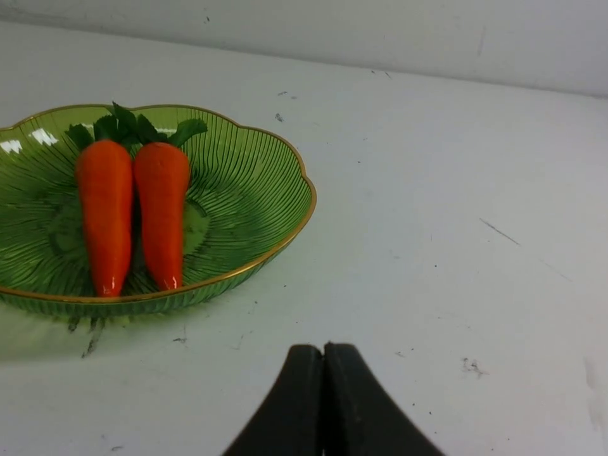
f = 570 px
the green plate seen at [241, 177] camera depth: 0.462 meters
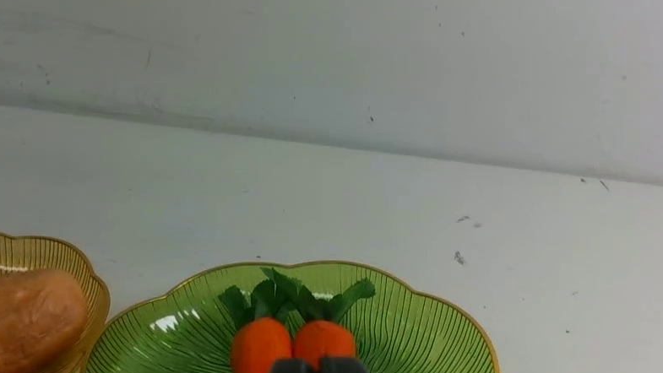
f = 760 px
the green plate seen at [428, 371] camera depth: 0.494 meters
